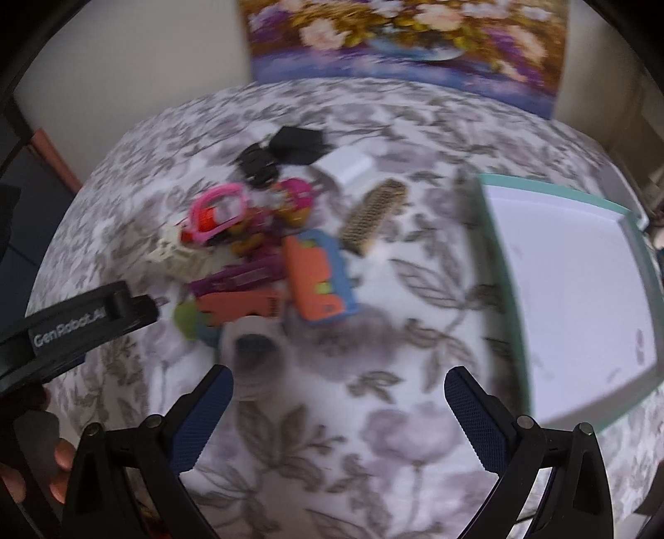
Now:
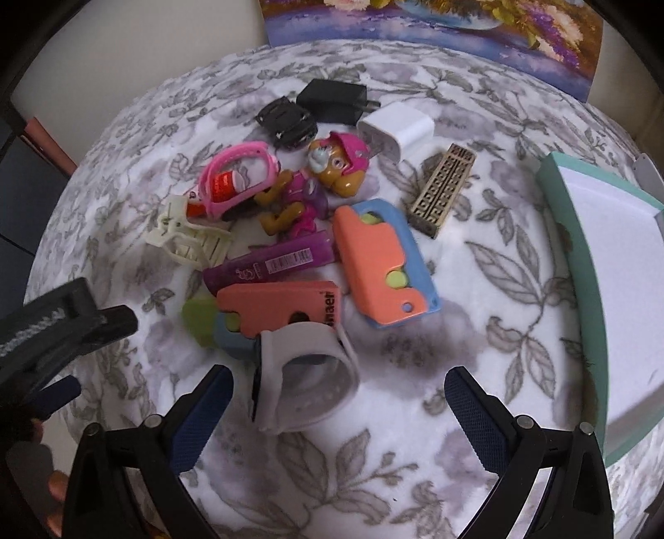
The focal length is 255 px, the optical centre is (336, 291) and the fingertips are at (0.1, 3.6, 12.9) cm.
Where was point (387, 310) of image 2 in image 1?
[314, 310]
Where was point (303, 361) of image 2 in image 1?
[252, 345]
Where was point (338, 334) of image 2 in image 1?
[275, 326]
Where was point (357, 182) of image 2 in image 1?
[305, 216]
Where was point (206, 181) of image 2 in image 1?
[195, 214]
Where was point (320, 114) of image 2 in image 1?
[287, 157]
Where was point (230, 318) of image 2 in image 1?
[207, 317]
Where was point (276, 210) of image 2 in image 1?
[244, 238]
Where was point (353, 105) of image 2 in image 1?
[311, 150]
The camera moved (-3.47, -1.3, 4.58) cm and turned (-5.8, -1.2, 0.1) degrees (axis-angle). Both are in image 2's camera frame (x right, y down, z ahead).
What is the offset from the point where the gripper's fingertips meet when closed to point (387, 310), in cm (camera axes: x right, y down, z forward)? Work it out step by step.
In image 1: (314, 310)
Lens distortion: small
Corrected for the turn = (314, 310) rotated by (5.8, 1.2, -0.1) degrees = (319, 284)
Parallax in x = 319 - 387 = -68 px
Pixels from centre = 319 - 336 = -17 px
Depth = (focal length * move right - pixels from centre * move ahead) / parallax = (255 * (-3.47) - (-17) * 4.58) / (-68) = (-884.85 - (-77.86)) / (-68) = -806.99 / (-68) = 11.9 cm
Right of the camera = (x - centre x) * depth / focal length = (387 - 336) * 11.9 / 255 = 2.4 cm
Down from the camera = (y - centre y) * depth / focal length = (310 - 291) * 11.9 / 255 = 0.9 cm
From the fingertips = (right, down, depth) - fingertips = (2.4, 0.9, 11.9) - (0.1, 3.6, 12.9) = (2.3, -2.7, -1.0) cm
Between the fingers? no
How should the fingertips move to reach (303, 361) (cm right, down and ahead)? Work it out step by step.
In image 1: (252, 345)
Lens distortion: small
Corrected for the turn = (252, 345) rotated by (5.8, 1.2, -0.1) degrees = (259, 318)
Parallax in x = 259 - 303 = -44 px
Pixels from centre = 259 - 336 = -77 px
Depth = (focal length * move right - pixels from centre * move ahead) / parallax = (255 * (-3.47) - (-77) * 4.58) / (-44) = (-884.85 - (-352.66)) / (-44) = -532.19 / (-44) = 12.1 cm
Right of the camera = (x - centre x) * depth / focal length = (303 - 336) * 12.1 / 255 = -1.6 cm
Down from the camera = (y - centre y) * depth / focal length = (361 - 291) * 12.1 / 255 = 3.3 cm
From the fingertips = (right, down, depth) - fingertips = (-1.6, 3.3, 12.1) - (0.1, 3.6, 12.9) = (-1.7, -0.3, -0.8) cm
Between the fingers? yes
